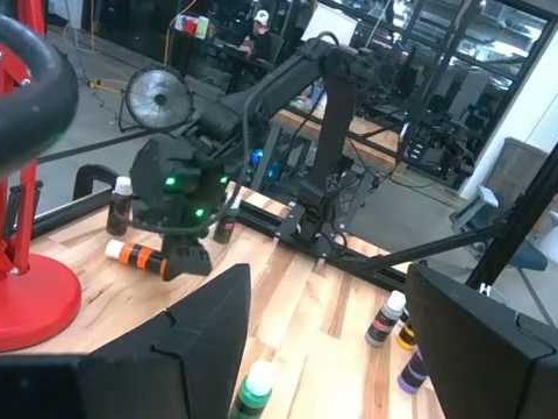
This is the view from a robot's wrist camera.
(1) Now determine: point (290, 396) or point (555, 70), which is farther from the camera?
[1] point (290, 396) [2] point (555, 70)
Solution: 2
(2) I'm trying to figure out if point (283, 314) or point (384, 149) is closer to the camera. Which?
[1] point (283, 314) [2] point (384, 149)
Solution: 1
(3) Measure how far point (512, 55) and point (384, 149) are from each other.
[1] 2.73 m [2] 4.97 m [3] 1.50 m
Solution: 1
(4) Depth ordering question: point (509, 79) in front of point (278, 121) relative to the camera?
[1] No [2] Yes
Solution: 1
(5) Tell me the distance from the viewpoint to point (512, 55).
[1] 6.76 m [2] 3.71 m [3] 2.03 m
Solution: 2
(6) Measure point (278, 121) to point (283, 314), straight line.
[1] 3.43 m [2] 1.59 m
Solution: 2
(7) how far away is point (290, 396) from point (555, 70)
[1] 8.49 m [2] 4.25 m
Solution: 2
